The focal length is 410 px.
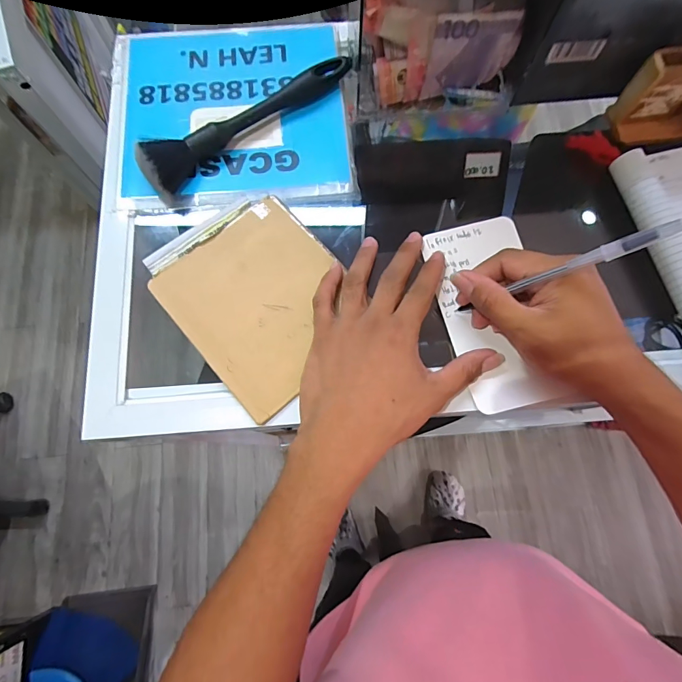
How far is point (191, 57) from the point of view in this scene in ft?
1.326

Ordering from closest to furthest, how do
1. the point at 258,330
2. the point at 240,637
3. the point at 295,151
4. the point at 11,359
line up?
the point at 240,637
the point at 258,330
the point at 295,151
the point at 11,359

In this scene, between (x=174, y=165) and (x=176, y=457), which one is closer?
(x=174, y=165)

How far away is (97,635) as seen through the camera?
1.093 metres

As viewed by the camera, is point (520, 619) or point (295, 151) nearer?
point (520, 619)

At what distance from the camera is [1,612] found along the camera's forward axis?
1147mm

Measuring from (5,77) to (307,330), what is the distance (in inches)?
15.75

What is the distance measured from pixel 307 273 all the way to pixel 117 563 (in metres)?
1.290

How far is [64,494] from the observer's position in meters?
1.249

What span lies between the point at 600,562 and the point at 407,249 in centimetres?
133.4

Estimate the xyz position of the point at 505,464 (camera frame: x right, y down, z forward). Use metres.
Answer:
(0.524, 0.394, 1.291)

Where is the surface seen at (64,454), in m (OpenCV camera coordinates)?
(-0.868, 0.358, 1.271)

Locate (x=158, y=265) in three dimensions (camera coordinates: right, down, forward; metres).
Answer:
(-0.154, -0.064, 0.342)

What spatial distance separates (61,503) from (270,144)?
53.34 inches

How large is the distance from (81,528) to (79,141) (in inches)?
47.12

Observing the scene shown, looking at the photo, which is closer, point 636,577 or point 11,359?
point 636,577

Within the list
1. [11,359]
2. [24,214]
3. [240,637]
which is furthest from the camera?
[24,214]

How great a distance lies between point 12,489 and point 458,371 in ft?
4.981

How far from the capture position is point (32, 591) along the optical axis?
1164mm

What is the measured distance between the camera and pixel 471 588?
297 millimetres

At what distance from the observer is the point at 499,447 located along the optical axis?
130.4 centimetres

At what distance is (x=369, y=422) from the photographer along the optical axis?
271 mm

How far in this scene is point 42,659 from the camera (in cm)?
101.8
